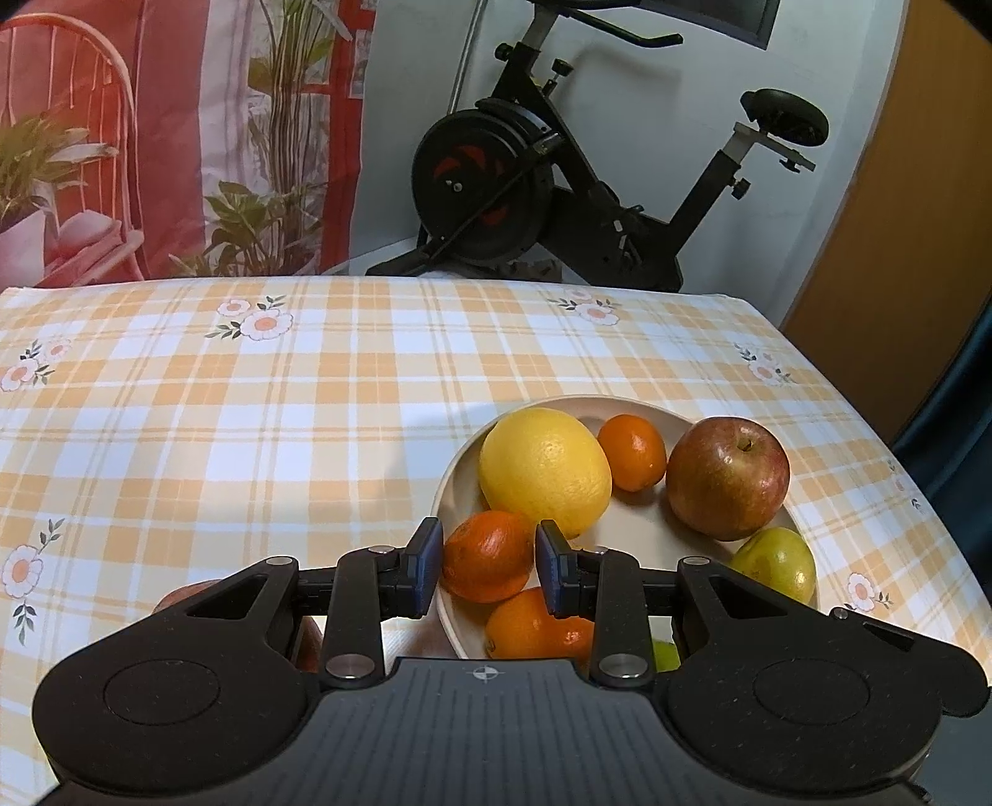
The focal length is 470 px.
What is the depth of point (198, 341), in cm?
26.8
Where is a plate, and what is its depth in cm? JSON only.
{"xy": [450, 490], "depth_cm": 19.3}
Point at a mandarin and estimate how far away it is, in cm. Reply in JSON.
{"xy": [488, 557], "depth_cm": 15.4}
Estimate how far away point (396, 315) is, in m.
0.328
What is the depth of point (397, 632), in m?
0.168
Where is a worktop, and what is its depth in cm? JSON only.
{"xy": [248, 422], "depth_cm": 22.9}
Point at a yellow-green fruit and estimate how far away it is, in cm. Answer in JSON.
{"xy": [775, 565], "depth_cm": 16.5}
